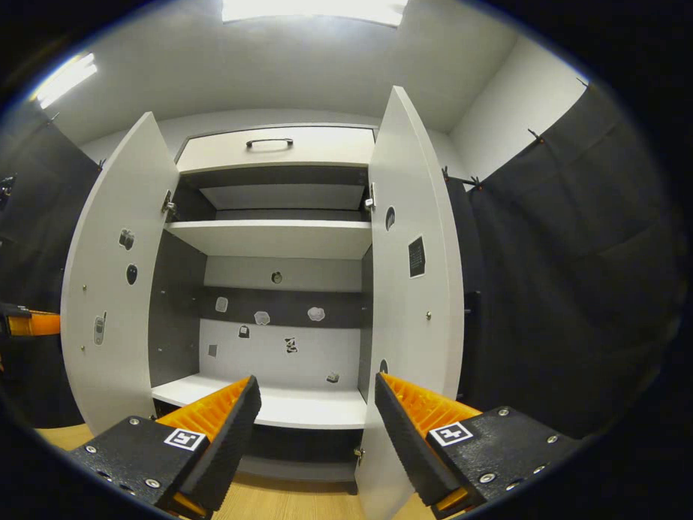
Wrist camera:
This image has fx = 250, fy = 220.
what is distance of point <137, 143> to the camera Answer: I'd say 22.9 centimetres.
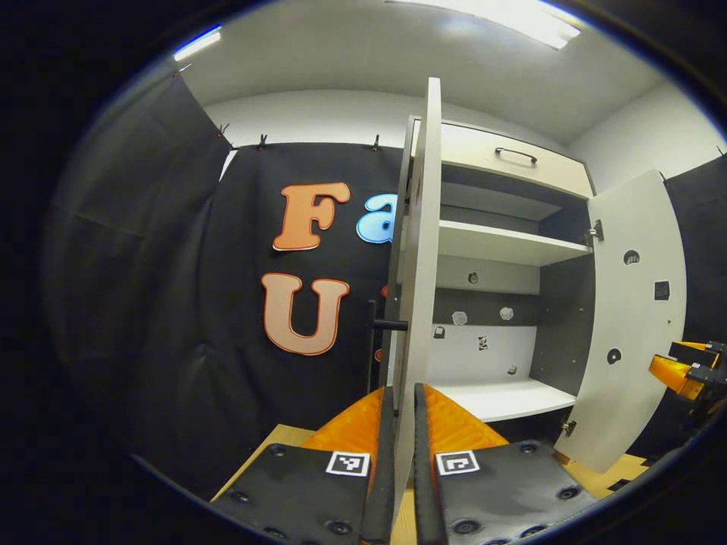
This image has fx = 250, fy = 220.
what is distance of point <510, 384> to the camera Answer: I'd say 49.6 centimetres.
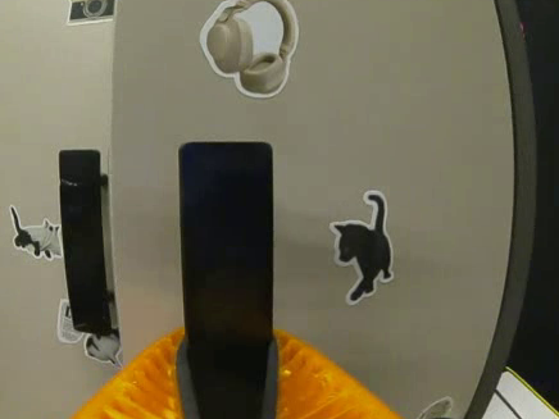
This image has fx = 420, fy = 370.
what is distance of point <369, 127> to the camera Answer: I'd say 14.6 centimetres.
